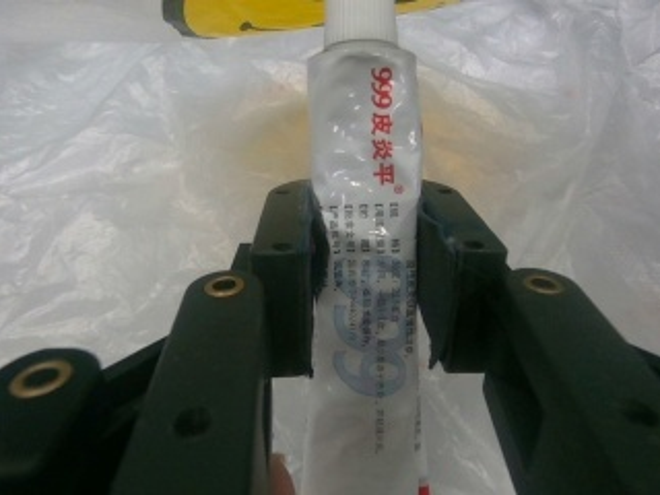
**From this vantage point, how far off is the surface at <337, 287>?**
Around 0.098 m.

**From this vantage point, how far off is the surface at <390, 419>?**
Around 0.105 m.

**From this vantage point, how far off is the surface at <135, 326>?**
Around 0.138 m.

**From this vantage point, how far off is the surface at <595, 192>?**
Around 0.171 m.

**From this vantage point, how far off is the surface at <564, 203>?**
Around 0.168 m.

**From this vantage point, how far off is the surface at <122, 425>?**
Around 0.063 m.

